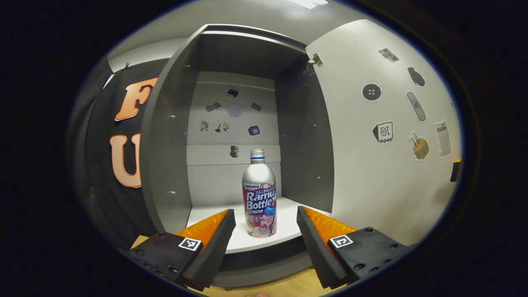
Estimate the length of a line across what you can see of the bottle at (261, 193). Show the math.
Actual span ≈ 5.9 cm
Edge pixels: (242, 193), (276, 193)
Apparent span = 276 - 242 = 34 px
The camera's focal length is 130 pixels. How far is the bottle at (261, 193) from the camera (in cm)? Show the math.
Depth = focal length · actual span / apparent span = 130 · 5.9 / 34 = 22.6 cm
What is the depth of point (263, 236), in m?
0.208
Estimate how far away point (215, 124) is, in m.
0.439
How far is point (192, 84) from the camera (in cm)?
34.3
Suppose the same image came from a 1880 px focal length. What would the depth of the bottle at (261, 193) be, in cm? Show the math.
Depth = focal length · actual span / apparent span = 1880 · 5.9 / 34 = 326.2 cm
